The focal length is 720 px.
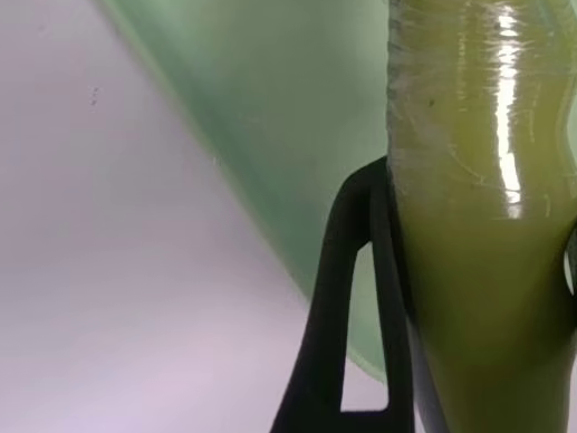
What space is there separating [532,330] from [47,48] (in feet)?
0.45

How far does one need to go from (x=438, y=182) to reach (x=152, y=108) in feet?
0.33

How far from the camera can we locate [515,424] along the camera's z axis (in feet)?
0.39

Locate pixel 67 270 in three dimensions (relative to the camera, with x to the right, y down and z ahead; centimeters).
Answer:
(-5.8, 1.5, 21.1)

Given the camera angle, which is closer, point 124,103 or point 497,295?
point 497,295

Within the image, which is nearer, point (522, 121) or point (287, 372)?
point (522, 121)

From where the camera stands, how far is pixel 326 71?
0.18 metres

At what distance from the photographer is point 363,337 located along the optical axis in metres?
0.20

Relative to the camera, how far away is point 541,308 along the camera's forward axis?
113 millimetres

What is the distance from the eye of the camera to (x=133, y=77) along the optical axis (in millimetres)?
189

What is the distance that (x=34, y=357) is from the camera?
22.2cm

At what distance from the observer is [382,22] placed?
0.566ft

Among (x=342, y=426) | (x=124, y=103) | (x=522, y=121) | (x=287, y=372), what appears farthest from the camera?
(x=287, y=372)

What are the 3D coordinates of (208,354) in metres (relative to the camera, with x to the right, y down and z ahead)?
(-0.022, 0.040, 0.214)

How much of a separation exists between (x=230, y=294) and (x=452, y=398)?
0.10 m

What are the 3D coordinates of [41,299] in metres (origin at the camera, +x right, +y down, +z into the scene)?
(-0.066, 0.023, 0.215)

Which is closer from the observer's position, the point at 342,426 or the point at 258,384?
the point at 342,426

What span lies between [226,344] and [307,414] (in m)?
0.13

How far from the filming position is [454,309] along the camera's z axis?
0.377 ft

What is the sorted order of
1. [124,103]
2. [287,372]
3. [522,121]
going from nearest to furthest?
1. [522,121]
2. [124,103]
3. [287,372]

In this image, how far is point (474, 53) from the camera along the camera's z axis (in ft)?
0.35

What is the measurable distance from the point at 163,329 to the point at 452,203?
124mm

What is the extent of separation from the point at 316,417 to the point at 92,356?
0.486 feet
